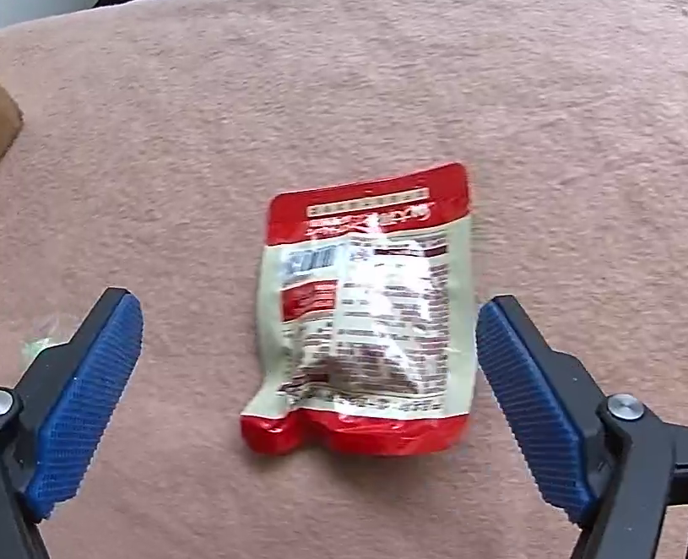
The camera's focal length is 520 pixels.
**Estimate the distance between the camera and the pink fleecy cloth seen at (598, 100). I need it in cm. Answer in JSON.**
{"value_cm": 18.0}

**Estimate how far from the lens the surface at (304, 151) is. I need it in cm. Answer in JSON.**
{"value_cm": 20.9}

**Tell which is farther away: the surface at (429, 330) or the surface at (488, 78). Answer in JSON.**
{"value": "surface at (488, 78)"}

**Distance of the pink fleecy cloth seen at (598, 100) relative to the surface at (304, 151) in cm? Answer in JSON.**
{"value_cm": 12.3}

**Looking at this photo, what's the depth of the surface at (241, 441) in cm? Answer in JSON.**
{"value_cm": 16.7}

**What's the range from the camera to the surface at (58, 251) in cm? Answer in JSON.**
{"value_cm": 22.3}

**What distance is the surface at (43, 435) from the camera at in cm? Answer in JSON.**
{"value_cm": 7.0}

